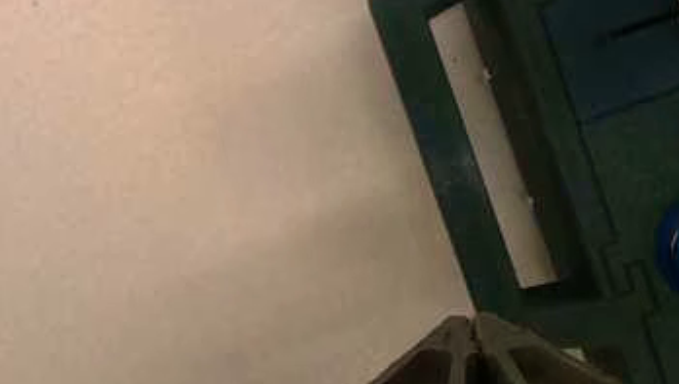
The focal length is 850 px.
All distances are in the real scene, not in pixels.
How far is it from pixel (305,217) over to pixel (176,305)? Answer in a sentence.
I get 6.2cm.

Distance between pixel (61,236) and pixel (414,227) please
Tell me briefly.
Estimated: 13.9cm.

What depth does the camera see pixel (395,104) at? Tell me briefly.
Close to 33.5cm.

